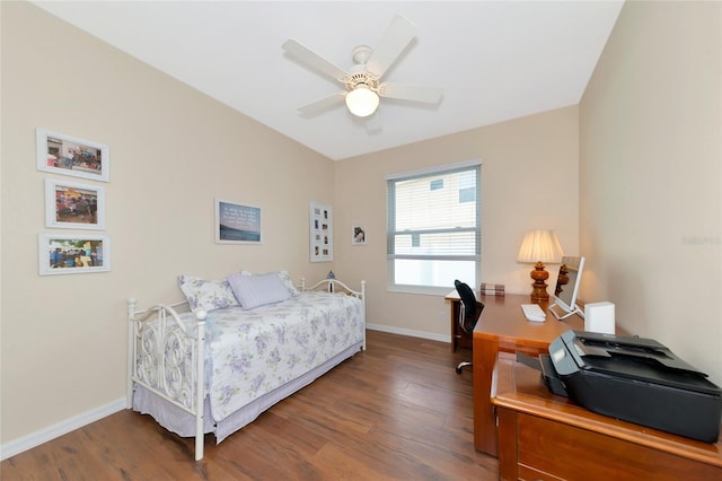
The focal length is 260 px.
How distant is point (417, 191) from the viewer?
3.51 metres

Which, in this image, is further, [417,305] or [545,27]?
[417,305]

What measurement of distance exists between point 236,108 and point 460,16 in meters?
2.25

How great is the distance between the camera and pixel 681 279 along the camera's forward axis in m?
1.03

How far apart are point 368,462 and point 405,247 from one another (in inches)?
98.8

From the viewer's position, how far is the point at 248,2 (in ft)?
5.11

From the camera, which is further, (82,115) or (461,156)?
(461,156)

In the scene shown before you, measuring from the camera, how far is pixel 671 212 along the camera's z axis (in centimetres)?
111

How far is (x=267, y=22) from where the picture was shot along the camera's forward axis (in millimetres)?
1690

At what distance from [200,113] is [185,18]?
0.88 m

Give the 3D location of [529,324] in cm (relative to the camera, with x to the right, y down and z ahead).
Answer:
(105, 52, 159)

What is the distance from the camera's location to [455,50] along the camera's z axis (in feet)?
6.26

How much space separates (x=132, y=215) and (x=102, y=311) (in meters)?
0.72

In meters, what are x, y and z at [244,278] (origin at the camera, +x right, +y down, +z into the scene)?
(-1.13, 0.36, 2.47)

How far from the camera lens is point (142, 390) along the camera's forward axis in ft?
6.12

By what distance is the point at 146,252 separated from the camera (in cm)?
204

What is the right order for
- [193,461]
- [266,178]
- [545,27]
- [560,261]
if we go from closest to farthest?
1. [193,461]
2. [545,27]
3. [560,261]
4. [266,178]

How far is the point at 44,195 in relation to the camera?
62.9 inches

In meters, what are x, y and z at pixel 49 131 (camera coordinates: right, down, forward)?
(-1.97, -0.69, 1.62)

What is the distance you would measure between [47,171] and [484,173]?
3.74m

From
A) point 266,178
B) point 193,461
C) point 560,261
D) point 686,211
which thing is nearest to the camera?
point 686,211

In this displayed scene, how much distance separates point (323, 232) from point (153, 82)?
7.96 feet

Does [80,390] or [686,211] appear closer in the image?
[686,211]
